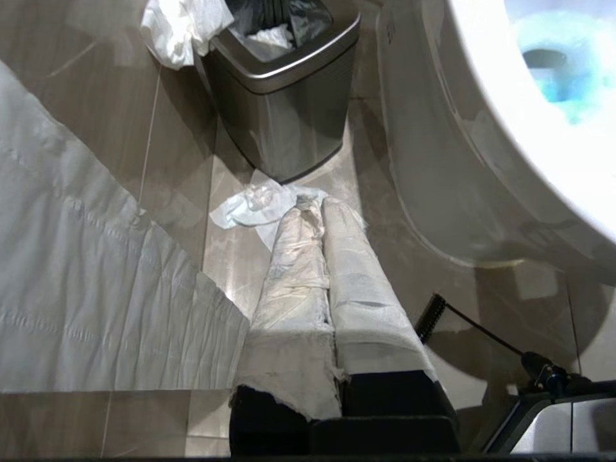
How far is the bowl at (443, 161) from me, looking through this camera, in cm? Leave out the unit.
Answer: 61.2
Say which is more distant from the camera: the point at (607, 153) or the point at (28, 410).
Answer: point at (607, 153)
How far is it from the bowl at (443, 161) over to the point at (607, 153), in cm? Leave out the unit.
Answer: 18.7
The point at (538, 185) nearer to the lens than the point at (60, 370)? Write 1 for yes and 0 for no.
Answer: 0
Which is closer to the camera if you compare the point at (276, 106) and the point at (237, 194)?
Answer: point at (276, 106)
